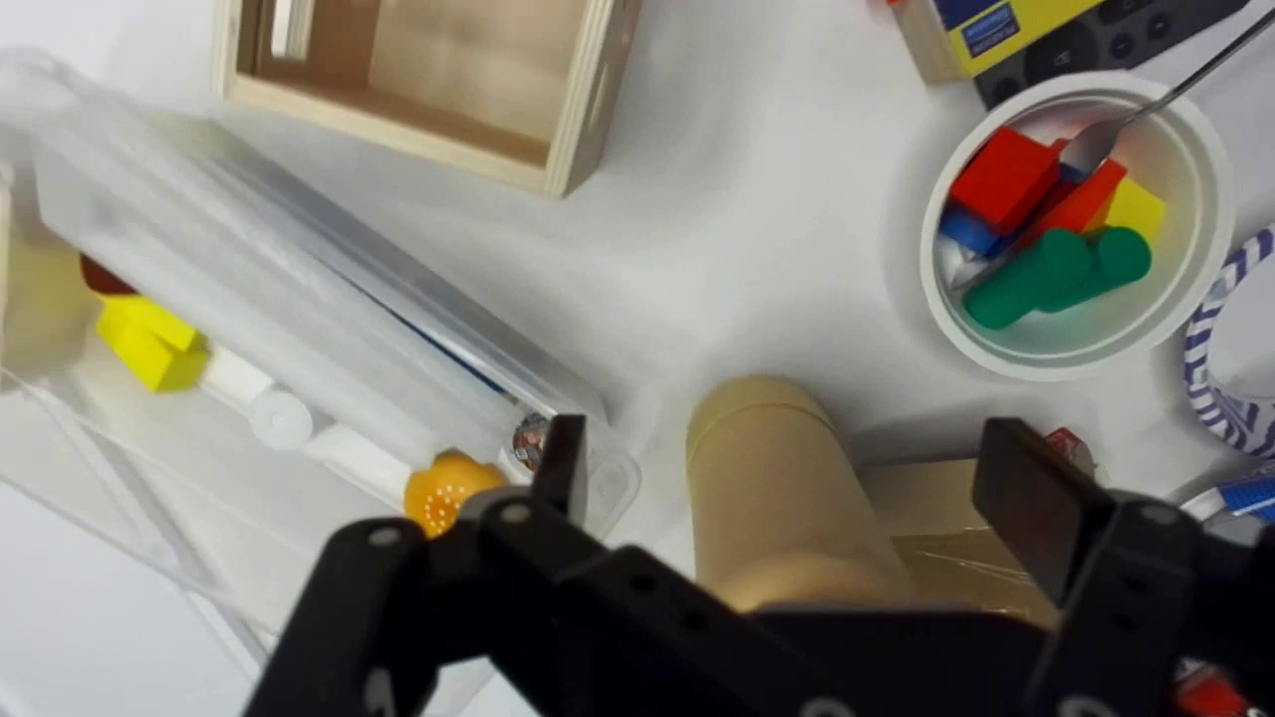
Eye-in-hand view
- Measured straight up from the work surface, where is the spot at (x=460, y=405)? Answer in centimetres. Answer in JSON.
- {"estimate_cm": 10.2}
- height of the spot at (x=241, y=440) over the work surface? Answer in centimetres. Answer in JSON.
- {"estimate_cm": 1.6}
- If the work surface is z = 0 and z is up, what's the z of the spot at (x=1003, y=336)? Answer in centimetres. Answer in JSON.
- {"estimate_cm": 3.4}
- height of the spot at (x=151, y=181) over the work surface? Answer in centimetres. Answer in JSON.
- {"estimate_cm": 11.6}
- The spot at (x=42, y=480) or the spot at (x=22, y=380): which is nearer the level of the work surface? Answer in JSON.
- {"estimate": "spot at (x=22, y=380)"}
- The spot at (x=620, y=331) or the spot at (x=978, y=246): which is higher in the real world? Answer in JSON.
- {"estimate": "spot at (x=978, y=246)"}
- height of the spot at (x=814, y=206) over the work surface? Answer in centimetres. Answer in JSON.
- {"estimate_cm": 0.0}
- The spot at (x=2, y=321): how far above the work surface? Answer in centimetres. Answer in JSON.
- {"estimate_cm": 7.0}
